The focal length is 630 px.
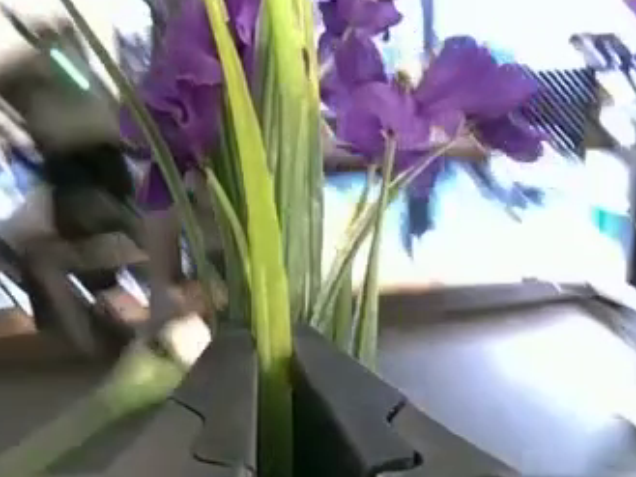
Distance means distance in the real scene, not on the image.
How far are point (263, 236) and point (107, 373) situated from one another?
1.671ft

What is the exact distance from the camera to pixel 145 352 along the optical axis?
56.2 cm

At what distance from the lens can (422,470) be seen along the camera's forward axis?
0.062m

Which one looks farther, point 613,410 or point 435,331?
point 435,331

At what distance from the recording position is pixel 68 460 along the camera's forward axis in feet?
1.392

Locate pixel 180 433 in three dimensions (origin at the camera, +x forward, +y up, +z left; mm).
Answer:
(66, -21, 15)

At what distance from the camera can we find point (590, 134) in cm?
247.6

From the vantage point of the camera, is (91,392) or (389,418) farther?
(91,392)

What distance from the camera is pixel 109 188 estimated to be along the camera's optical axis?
0.352 m

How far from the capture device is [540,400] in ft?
1.706

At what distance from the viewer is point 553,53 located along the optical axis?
97.93 inches

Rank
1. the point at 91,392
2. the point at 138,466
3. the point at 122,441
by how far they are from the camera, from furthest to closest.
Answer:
the point at 91,392 → the point at 122,441 → the point at 138,466

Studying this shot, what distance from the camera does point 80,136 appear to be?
0.343 metres

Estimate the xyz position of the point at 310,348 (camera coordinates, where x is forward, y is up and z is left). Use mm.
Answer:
(93, -16, 1)

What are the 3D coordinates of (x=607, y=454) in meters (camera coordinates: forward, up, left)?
(0.449, -0.145, -0.191)

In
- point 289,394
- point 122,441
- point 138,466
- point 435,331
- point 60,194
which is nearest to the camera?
point 138,466

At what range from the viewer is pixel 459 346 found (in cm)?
62.6

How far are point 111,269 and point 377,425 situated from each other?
322mm

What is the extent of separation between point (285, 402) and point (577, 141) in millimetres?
2586

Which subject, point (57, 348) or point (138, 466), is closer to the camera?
point (138, 466)

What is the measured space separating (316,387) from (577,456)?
0.423 m

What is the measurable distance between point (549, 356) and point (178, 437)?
1.927ft

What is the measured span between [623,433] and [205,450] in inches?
18.96
